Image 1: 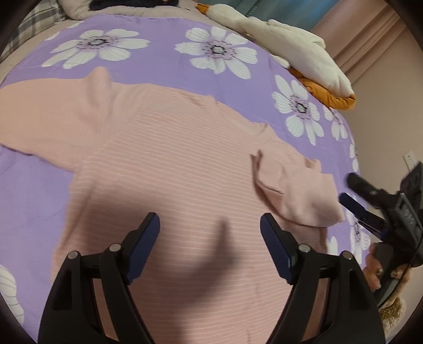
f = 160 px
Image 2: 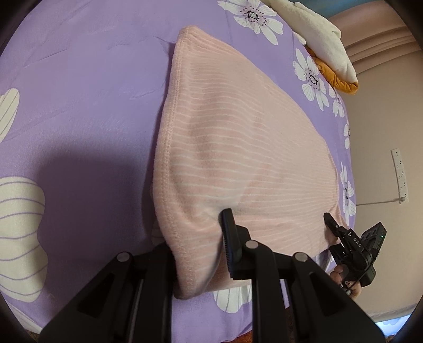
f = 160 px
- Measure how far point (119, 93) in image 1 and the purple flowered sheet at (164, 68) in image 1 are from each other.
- approx. 12.1 centimetres
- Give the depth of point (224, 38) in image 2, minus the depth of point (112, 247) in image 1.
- 13.1 centimetres
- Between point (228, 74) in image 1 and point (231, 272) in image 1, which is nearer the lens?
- point (231, 272) in image 1
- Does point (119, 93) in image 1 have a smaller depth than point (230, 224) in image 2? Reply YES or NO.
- NO
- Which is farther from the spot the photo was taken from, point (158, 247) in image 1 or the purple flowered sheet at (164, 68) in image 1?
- the purple flowered sheet at (164, 68) in image 1
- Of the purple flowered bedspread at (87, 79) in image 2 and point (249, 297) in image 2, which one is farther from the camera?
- point (249, 297) in image 2
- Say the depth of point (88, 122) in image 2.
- approx. 7.6 centimetres
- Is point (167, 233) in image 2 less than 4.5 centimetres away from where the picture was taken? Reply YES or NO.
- NO
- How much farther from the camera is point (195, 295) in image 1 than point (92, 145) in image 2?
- 3.9 centimetres
